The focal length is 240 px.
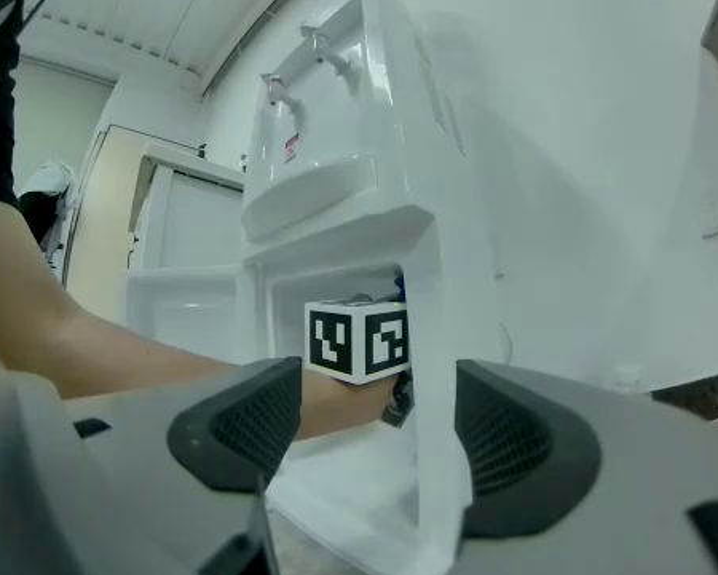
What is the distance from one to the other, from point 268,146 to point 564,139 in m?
0.553

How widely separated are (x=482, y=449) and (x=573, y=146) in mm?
533

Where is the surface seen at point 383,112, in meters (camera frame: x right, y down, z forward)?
(0.020, -0.147, 0.170)

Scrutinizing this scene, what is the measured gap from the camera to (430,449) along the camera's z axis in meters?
0.191

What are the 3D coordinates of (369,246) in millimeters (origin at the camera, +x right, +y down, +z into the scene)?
(10, -38, 221)

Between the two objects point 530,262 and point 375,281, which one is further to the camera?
point 530,262

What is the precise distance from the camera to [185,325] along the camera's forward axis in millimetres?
400

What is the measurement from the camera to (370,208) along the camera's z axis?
0.586ft

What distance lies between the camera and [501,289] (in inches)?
16.68

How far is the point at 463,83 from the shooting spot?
1.374 feet

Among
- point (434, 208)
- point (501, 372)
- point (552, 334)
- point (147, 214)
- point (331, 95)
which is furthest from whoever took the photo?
point (147, 214)

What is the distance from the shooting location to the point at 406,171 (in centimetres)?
16.0

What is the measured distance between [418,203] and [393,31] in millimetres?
243

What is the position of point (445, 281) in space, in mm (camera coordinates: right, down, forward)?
(68, -3, 184)

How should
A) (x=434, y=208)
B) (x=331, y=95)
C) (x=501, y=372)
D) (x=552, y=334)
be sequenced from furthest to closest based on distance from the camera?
1. (x=552, y=334)
2. (x=331, y=95)
3. (x=434, y=208)
4. (x=501, y=372)

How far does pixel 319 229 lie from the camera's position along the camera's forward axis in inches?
8.48

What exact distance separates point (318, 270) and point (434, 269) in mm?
146

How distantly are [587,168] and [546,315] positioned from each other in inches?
11.29

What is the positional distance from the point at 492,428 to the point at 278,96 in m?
0.439

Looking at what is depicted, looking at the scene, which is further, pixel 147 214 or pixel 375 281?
pixel 147 214

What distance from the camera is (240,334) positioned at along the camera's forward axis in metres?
0.354

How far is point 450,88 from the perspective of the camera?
43.9cm

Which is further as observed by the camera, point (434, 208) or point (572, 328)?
point (572, 328)
